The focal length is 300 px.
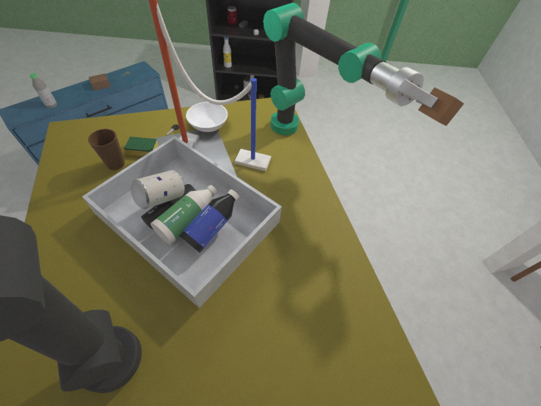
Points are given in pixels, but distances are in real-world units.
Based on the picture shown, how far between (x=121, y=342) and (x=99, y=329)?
4.95 inches

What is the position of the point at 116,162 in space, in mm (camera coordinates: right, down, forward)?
(-452, -120, 881)

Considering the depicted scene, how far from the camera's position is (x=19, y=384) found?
0.576m

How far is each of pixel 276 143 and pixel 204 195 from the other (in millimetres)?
352

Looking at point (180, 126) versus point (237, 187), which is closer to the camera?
point (237, 187)

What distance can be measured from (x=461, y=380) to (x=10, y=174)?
117.43 inches

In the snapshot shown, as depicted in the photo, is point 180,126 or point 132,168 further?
point 180,126

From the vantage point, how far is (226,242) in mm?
776

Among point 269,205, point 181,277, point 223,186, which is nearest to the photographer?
point 181,277

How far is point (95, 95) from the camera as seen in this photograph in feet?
5.474

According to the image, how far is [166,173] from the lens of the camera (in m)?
0.755

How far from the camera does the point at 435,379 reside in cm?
146.2

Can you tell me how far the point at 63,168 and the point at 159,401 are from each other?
2.335 ft

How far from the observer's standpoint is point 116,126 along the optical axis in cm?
101.9

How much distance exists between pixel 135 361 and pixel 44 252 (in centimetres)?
38.1

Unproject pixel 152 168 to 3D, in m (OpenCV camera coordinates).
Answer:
(-0.347, -0.102, 0.881)

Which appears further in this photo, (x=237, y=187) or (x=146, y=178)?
(x=237, y=187)

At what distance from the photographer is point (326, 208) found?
0.861 metres

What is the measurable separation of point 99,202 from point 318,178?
24.44 inches

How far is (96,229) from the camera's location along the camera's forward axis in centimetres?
78.3

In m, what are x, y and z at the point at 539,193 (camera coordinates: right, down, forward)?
(1.993, -0.073, 2.225)

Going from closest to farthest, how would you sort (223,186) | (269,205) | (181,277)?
(181,277) < (269,205) < (223,186)

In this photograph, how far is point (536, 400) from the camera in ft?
4.704
